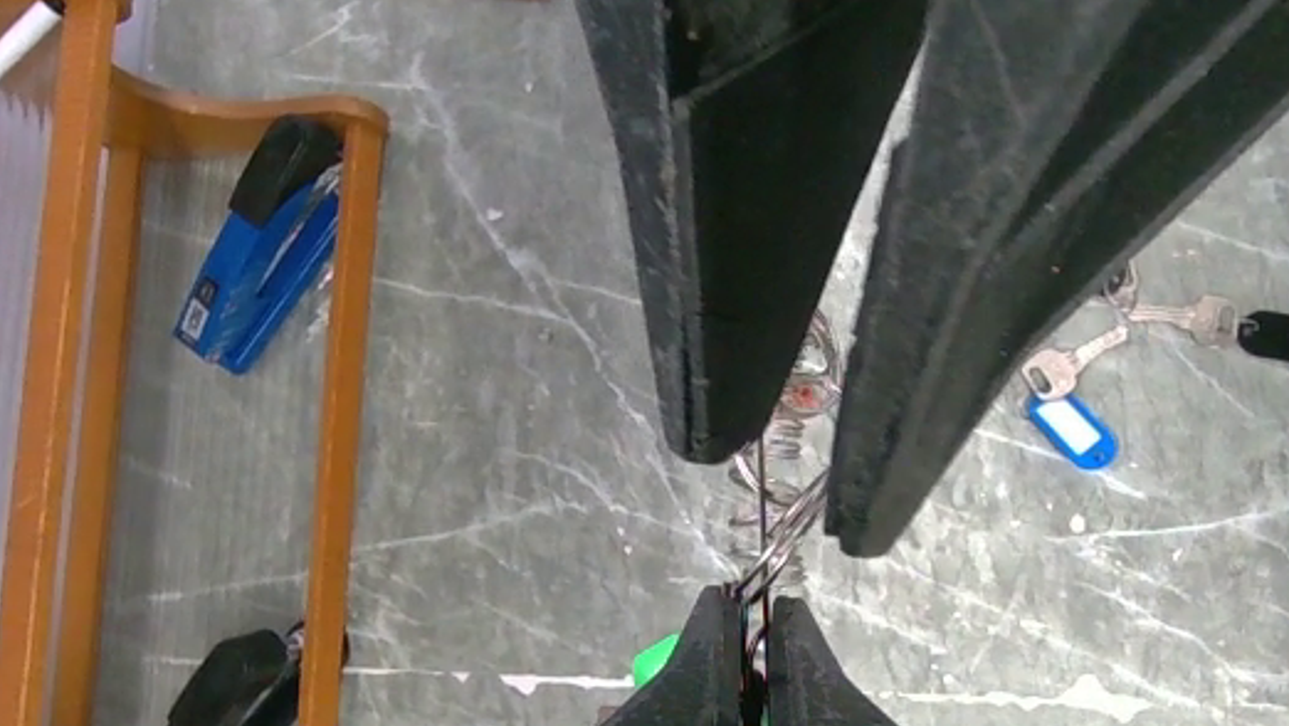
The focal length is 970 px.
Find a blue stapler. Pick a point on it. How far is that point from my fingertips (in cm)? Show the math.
Where the fingertips would meet: pixel (778, 615), depth ~ 14.9 cm
Blue stapler: pixel (270, 250), depth ~ 53.9 cm
Forward = object depth - fingertip depth = 53.9 - 14.9 = 39.0 cm
Right of the fingertips ~ -28.2 cm
Down from the fingertips ~ -15.5 cm
Total distance = sqrt(forward**2 + right**2 + down**2) = sqrt(39.0**2 + (-28.2)**2 + (-15.5)**2) = 50.6 cm
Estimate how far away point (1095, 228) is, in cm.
9.4
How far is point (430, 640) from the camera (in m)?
0.533
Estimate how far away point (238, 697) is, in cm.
48.8
